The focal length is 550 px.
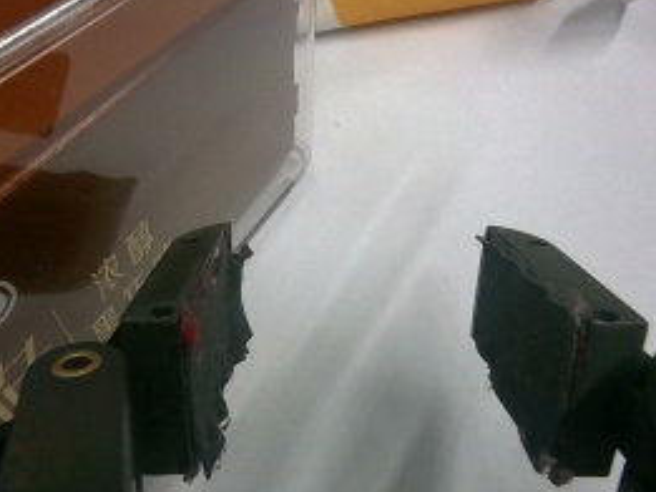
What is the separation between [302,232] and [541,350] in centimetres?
8.0

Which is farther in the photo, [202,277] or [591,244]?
[591,244]

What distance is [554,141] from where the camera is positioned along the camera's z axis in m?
0.172

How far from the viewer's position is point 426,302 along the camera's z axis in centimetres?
13.3

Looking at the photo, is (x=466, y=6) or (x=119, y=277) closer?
(x=119, y=277)

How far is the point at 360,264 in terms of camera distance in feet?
0.456

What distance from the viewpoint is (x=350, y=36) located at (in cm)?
20.4

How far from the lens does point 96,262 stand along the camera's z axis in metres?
0.092

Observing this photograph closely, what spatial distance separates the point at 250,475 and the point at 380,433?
0.028 m

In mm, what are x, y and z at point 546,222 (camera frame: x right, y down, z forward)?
(59, -6, 151)

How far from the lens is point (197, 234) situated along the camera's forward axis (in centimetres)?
9.5

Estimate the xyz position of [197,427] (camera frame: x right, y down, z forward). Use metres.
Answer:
(-0.017, 0.023, 0.068)

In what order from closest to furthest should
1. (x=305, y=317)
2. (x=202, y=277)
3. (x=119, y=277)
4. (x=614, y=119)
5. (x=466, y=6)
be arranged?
(x=202, y=277) < (x=119, y=277) < (x=305, y=317) < (x=614, y=119) < (x=466, y=6)

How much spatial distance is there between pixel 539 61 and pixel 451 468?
0.152 meters

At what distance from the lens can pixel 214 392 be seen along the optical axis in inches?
3.01

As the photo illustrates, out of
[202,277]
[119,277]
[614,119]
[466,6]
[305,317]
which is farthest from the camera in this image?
[466,6]

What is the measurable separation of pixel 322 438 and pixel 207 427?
0.146ft

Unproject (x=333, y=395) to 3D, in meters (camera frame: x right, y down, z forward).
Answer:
(0.001, 0.032, 0.117)

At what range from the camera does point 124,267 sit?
99 mm

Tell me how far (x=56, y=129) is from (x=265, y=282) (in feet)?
0.224

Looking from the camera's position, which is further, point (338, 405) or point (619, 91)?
point (619, 91)

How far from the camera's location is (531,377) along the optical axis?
0.255ft

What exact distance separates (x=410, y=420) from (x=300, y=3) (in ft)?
0.312
